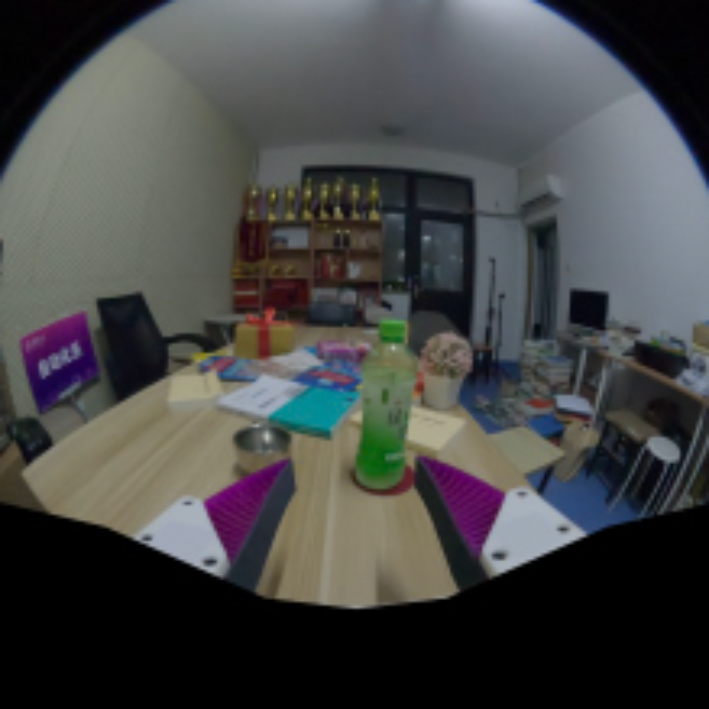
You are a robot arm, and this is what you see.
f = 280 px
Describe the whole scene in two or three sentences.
A gripper with purple ribbed fingers reaches over a light wooden table holding a green bottle, a metal bowl, books and papers, a gift box and a potted flower. Behind it, a shelf topped with gold trophies stands beside a dark-framed door. On the right are a cluttered desk with a monitor, a white stool and piles of things on a blue floor.

distance camera the spot at pixel (380, 467)
32.3 centimeters

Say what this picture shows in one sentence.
It shows a two-fingered gripper at a cluttered wooden table in a room with a shelf of trophies and a messy desk.

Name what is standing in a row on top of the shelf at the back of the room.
Gold trophies.

From this vantage point, how far off is the point at (140, 454)?
34.6 centimeters

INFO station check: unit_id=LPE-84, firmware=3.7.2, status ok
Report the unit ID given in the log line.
The unit ID is LPE-84.

How far into the scene is the green bottle at (386, 412), counting from the camera?
29.8 centimeters

